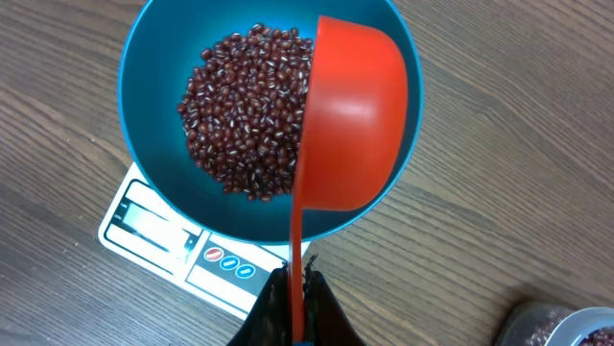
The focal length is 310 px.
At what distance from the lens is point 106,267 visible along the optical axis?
0.258 metres

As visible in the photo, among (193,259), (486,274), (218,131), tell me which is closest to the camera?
(218,131)

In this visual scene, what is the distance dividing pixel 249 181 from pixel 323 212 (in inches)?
2.33

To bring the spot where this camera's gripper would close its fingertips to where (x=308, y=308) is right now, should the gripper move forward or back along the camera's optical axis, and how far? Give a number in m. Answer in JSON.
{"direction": "back", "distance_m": 0.026}

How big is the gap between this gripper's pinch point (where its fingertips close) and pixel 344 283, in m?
0.193

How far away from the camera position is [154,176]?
169 millimetres

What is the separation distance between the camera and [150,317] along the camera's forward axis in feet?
0.853

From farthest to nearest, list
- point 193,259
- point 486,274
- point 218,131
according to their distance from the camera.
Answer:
1. point 486,274
2. point 193,259
3. point 218,131

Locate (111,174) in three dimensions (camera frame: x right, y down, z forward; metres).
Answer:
(-0.162, 0.002, 0.259)

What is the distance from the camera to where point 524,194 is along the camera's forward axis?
288mm

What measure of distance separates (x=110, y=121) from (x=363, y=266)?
9.83 inches

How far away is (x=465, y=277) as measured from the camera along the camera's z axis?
0.927ft

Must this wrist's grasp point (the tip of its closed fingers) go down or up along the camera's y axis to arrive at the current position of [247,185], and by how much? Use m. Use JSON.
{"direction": "up", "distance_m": 0.025}

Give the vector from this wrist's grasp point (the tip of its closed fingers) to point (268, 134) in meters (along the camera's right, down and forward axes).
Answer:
(-0.024, -0.060, 0.116)

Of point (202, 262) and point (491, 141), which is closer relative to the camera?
point (202, 262)

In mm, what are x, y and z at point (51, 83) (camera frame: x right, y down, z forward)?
(-211, -74, 257)

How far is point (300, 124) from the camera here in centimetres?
21.5

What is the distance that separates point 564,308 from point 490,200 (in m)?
0.098

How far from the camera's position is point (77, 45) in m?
0.259

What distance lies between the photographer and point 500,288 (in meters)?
0.285

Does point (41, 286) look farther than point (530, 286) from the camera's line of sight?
No

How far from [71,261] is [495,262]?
371 mm

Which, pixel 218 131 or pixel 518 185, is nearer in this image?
pixel 218 131

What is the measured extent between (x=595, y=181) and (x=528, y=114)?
3.61 inches

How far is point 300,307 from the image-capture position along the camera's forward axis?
6.8 centimetres

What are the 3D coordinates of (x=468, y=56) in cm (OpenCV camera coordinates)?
(15.2, -10.7, 28.7)

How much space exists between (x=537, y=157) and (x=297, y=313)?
317 millimetres
